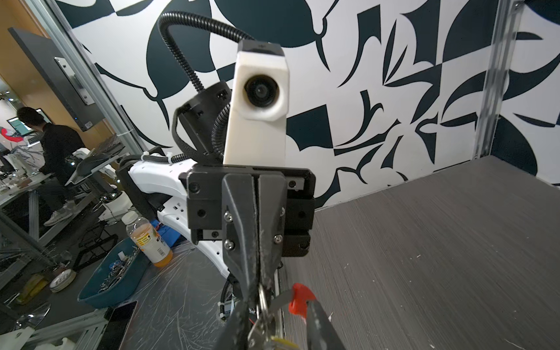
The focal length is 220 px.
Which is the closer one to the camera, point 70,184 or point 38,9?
point 38,9

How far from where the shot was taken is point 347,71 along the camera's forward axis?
612mm

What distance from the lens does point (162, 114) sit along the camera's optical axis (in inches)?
24.29

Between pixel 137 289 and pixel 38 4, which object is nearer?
pixel 38 4

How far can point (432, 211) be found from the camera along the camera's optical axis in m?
0.592

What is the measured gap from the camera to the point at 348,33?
56.9cm

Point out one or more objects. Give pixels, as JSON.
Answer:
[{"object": "small silver ring", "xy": [263, 301]}]

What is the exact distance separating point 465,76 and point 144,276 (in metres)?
1.132

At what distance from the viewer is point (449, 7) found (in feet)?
1.855

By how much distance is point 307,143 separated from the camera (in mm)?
698

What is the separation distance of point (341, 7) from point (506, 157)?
2.117ft

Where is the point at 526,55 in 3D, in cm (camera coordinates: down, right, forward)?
(-27.8, 61.3, 56.9)

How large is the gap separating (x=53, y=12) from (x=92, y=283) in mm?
690

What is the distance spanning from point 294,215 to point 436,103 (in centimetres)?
71.1

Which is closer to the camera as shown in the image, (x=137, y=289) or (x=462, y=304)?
(x=462, y=304)

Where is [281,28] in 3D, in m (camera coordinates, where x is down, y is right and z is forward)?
(-0.332, 0.002, 0.551)

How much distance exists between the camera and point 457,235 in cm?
51.7

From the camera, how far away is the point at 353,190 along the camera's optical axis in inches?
31.35
